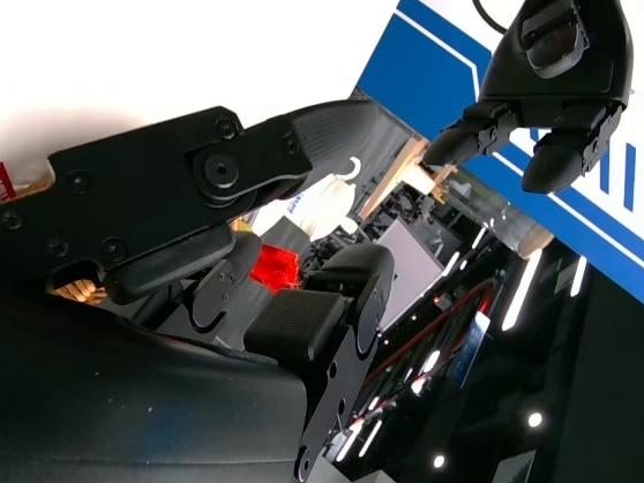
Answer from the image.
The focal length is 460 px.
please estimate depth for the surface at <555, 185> about 28.8 centimetres
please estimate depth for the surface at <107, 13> about 23.9 centimetres
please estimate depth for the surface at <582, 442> about 259.7 centimetres
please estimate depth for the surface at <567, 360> about 327.9 centimetres
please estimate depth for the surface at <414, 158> about 139.6 centimetres
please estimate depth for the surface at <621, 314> about 321.1 centimetres
